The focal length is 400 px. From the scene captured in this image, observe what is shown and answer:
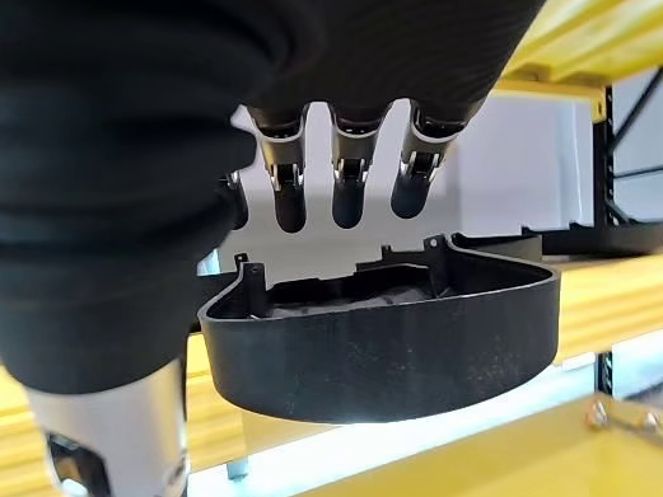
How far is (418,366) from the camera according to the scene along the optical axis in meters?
0.102

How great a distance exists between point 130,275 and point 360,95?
0.216 ft

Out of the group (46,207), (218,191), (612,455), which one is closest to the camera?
(46,207)

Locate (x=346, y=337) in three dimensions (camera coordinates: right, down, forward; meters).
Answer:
(0.003, 0.020, 0.088)

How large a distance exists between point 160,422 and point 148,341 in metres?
0.053

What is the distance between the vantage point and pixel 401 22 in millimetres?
75

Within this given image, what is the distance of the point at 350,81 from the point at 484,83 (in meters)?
0.033

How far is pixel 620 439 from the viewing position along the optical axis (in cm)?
78.8

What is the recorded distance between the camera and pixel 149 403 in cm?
10.7

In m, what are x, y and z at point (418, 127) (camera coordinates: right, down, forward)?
(0.027, -0.038, 0.132)

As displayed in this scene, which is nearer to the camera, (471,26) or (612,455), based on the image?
(471,26)

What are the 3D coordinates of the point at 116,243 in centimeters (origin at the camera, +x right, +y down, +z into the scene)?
(-3.3, -0.1, 6.1)

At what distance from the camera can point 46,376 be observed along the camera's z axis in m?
0.076

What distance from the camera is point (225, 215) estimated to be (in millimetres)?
77

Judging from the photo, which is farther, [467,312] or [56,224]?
[467,312]

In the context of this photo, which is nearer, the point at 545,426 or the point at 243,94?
the point at 243,94

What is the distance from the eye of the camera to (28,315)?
0.214 feet

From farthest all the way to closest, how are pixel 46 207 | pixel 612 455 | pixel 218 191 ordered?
pixel 612 455 > pixel 218 191 > pixel 46 207

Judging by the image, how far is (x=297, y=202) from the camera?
229 mm

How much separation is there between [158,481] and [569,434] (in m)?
0.950

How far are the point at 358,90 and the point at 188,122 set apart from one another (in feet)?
0.158

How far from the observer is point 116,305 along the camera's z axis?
2.77 inches
